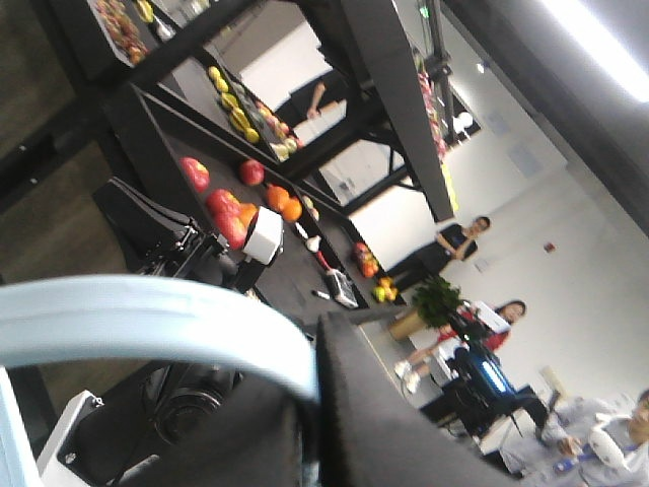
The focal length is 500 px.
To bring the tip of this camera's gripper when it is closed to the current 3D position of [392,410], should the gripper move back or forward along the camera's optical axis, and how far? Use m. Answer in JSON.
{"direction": "back", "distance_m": 0.043}

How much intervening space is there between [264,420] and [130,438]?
403mm

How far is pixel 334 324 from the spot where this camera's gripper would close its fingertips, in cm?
1.5

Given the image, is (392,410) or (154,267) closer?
(392,410)

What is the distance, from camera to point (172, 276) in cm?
38.7

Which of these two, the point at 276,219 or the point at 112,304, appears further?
the point at 276,219

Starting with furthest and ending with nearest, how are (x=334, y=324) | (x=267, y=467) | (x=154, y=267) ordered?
(x=154, y=267) > (x=334, y=324) > (x=267, y=467)

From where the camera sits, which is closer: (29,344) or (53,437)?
(29,344)

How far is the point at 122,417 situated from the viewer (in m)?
0.428

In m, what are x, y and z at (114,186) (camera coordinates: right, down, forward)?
(-0.156, -0.030, 0.398)

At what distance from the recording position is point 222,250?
0.430 meters

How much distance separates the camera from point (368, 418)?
0.245 feet

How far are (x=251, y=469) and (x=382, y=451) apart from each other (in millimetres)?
17

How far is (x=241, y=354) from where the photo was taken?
82mm

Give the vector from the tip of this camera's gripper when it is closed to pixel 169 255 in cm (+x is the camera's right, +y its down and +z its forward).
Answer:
(-11.5, -0.4, 28.7)

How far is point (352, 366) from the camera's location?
91 mm

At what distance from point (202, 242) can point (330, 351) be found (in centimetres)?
33.2

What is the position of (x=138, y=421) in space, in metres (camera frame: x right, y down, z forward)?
(-0.142, 0.162, 0.414)

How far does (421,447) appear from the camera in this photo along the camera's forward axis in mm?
67

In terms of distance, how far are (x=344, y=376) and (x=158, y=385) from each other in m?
0.334

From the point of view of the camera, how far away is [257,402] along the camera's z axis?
7.9 centimetres

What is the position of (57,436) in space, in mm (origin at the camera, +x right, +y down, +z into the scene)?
(-228, 191, 454)

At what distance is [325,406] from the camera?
0.278 ft

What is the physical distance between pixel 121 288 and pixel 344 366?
41mm

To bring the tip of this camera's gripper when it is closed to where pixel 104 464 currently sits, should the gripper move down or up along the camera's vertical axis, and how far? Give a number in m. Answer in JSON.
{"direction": "down", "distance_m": 0.174}

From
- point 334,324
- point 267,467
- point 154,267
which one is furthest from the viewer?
point 154,267
